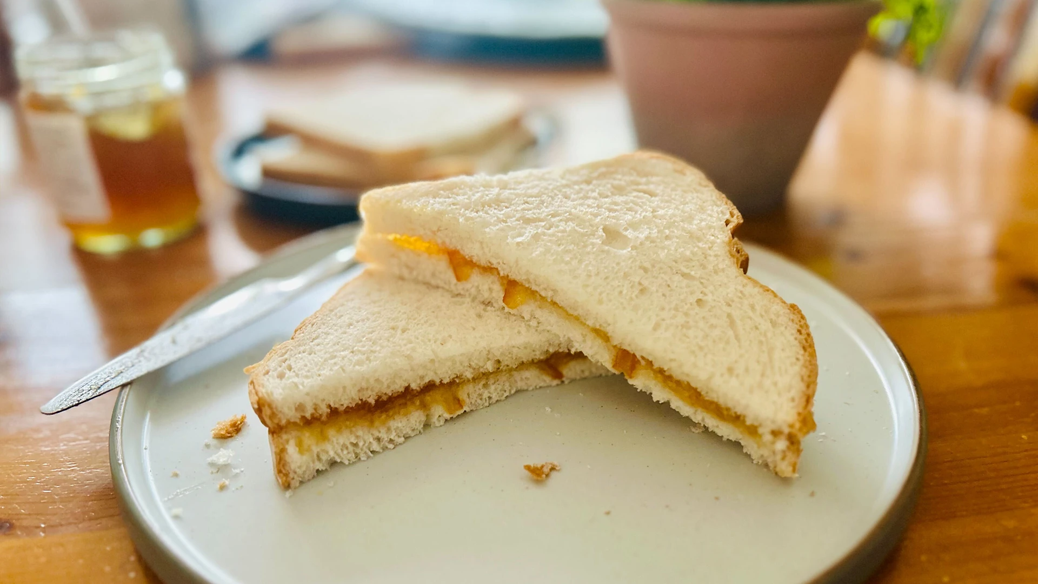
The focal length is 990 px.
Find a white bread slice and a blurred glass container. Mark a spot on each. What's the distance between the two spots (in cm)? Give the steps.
White bread slice: pixel (620, 284), depth: about 28.2 cm
Blurred glass container: pixel (111, 136), depth: about 36.5 cm
Difference in the image plane: about 18.8 cm
Depth difference = 36.5 - 28.2 = 8.3 cm
Total distance = sqrt(difference in the image plane^2 + depth difference^2) = sqrt(18.8^2 + 8.3^2) = 20.6 cm
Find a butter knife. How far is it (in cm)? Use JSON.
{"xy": [198, 330], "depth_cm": 30.4}
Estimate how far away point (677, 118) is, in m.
0.40
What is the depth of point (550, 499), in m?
0.25
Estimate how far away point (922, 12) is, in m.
0.35
